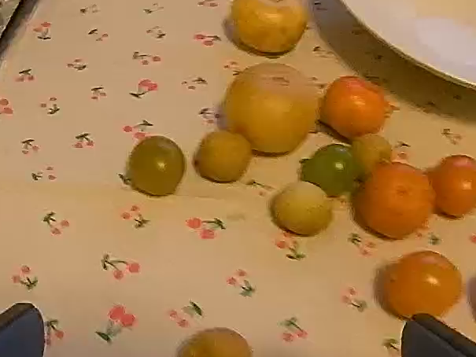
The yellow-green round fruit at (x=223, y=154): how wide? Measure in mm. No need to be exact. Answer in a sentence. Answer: A grasp on the yellow-green round fruit at (x=223, y=154) requires a jaw opening of about 27 mm.
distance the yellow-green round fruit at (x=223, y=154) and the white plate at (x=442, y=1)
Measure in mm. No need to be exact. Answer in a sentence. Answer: The real-world distance between the yellow-green round fruit at (x=223, y=154) and the white plate at (x=442, y=1) is approximately 265 mm.
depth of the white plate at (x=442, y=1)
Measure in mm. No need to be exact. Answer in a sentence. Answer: The distance from the camera to the white plate at (x=442, y=1) is 441 mm.
